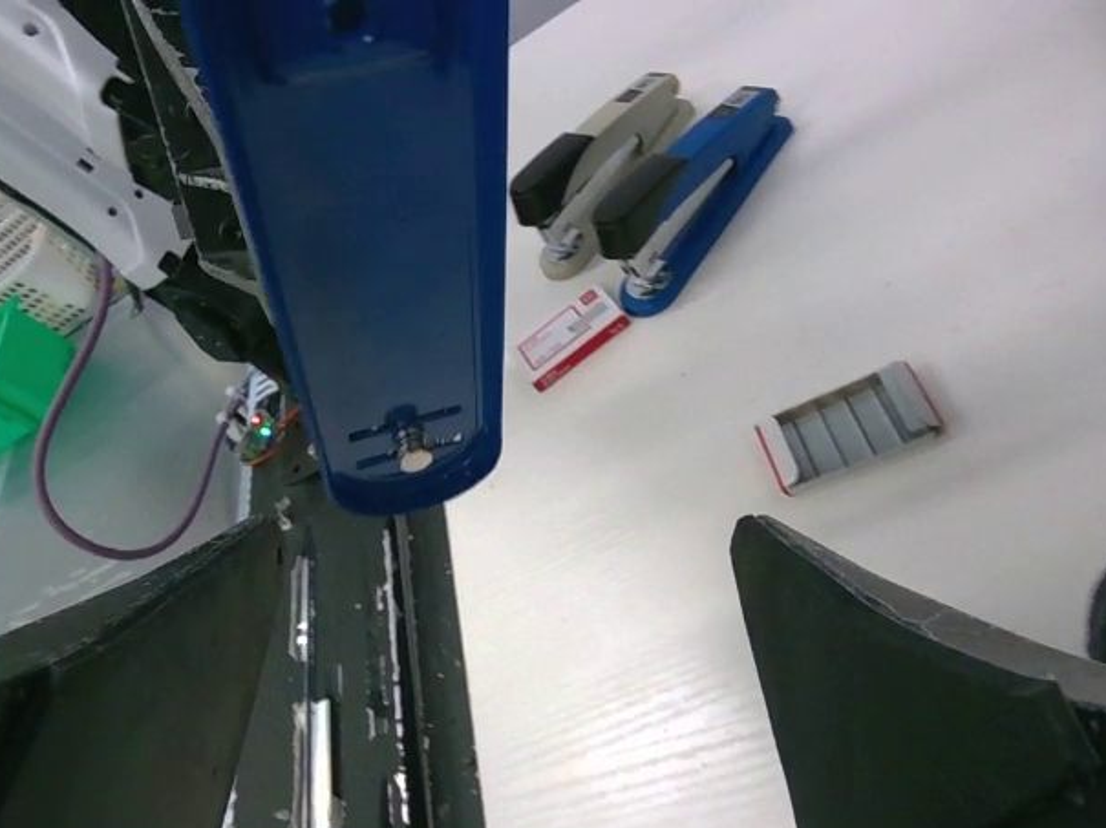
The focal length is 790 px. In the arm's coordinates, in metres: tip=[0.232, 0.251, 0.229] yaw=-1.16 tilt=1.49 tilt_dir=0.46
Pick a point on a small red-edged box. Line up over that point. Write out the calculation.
Small red-edged box: pixel (589, 320)
Spot straight below the gripper: (778, 761)
Offset right in the image ≈ -0.062 m
Offset up in the image ≈ 0.253 m
Image right, in the arm's axes = (cos(yaw), sin(yaw)) = (cos(-1.16), sin(-1.16)) = (0.399, -0.917)
Image up, in the arm's axes = (-sin(yaw), cos(yaw)) = (0.917, 0.399)
Move = offset right · image right + offset up · image up = -0.062 · (0.399, -0.917) + 0.253 · (0.917, 0.399) = (0.207, 0.158) m
Goal = tip + move = (0.232, 0.251) + (0.207, 0.158) = (0.439, 0.409) m
Distance to move = √(0.207² + 0.158²) = 0.260 m
Lined up already (within 0.02 m)? 0.260 ≥ 0.02, so no
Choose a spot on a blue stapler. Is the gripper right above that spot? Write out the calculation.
Blue stapler: pixel (664, 214)
Spot straight below the gripper: (778, 761)
Offset right in the image ≈ 0.000 m
Offset up in the image ≈ 0.273 m
Image right, in the arm's axes = (cos(yaw), sin(yaw)) = (cos(-1.16), sin(-1.16)) = (0.399, -0.917)
Image up, in the arm's axes = (-sin(yaw), cos(yaw)) = (0.917, 0.399)
Move = offset right · image right + offset up · image up = 0.000 · (0.399, -0.917) + 0.273 · (0.917, 0.399) = (0.250, 0.109) m
Goal = tip + move = (0.232, 0.251) + (0.250, 0.109) = (0.482, 0.360) m
Distance to move = √(0.250² + 0.109²) = 0.273 m
Lined up (within 0.02 m)? 0.273 ≥ 0.02, so no
